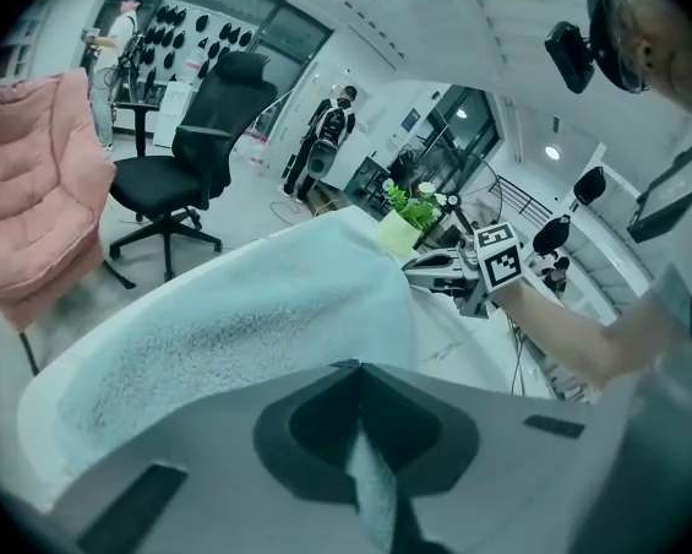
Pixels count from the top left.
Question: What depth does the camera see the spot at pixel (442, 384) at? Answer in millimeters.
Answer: 72 millimeters

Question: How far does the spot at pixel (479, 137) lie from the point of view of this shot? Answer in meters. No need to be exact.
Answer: 4.08 meters

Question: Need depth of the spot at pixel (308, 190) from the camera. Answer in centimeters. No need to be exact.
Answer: 231 centimeters

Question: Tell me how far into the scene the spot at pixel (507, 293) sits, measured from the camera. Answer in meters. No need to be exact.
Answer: 0.25 meters

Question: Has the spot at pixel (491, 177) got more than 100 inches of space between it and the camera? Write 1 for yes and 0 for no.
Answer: 0

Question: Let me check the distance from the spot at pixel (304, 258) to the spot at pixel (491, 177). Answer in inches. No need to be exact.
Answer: 62 inches

